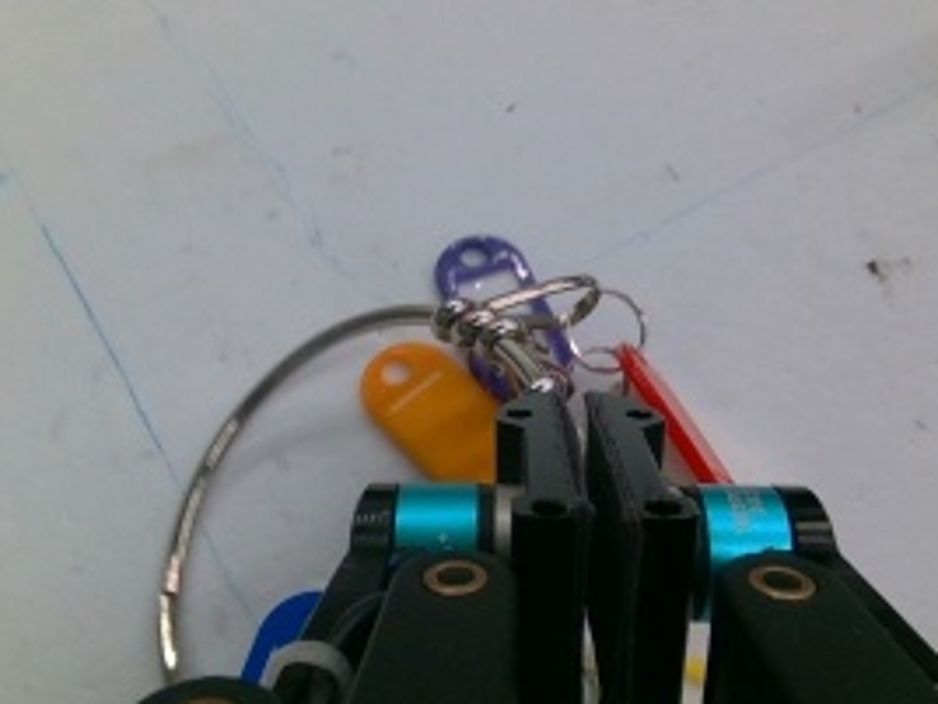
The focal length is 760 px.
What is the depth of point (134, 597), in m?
0.144
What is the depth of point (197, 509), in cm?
15.2
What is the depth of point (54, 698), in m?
0.135
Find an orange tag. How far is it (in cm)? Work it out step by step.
Location: (432, 408)
Edges: (404, 448), (473, 379)
Size in pixels = sqrt((473 - 404)^2 + (448 - 379)^2) = 98 px
Physical size: about 2.2 cm
Depth = focal length * physical size / size in pixels = 760 * 2.2 / 98 = 17.1 cm
